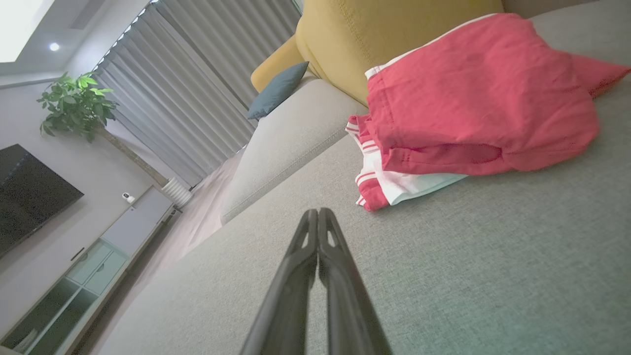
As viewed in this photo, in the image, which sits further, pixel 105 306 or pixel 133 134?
pixel 133 134

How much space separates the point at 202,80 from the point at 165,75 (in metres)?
0.507

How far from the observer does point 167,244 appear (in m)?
2.431

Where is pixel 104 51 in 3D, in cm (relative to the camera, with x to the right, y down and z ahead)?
(-282.7, -194.7, 310.1)

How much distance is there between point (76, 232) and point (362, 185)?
10.148 ft

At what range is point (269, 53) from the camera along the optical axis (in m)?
3.325

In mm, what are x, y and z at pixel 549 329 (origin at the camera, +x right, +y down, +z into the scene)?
(116, 66, 114)

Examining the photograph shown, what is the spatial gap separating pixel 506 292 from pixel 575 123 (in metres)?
0.116

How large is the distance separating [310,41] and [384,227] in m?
1.231

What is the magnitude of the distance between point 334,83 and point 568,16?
96.7cm

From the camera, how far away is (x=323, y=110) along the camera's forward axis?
752 mm

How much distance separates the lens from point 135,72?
3275 millimetres

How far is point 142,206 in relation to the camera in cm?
267.8

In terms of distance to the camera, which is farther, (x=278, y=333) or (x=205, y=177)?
(x=205, y=177)

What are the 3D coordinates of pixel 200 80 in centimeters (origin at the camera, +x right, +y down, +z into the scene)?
(-163.7, -165.9, 340.6)

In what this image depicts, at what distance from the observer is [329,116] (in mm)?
682

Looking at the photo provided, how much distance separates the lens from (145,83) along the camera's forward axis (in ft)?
11.007

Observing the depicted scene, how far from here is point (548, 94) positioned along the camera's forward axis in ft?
0.517

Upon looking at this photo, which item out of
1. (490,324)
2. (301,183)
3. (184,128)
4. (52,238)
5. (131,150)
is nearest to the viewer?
(490,324)

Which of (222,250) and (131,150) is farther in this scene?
(131,150)

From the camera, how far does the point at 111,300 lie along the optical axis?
222.6 cm

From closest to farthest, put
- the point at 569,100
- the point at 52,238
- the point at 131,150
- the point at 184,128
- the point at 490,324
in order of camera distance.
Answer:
the point at 490,324 < the point at 569,100 < the point at 52,238 < the point at 131,150 < the point at 184,128

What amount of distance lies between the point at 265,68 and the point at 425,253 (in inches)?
115.21
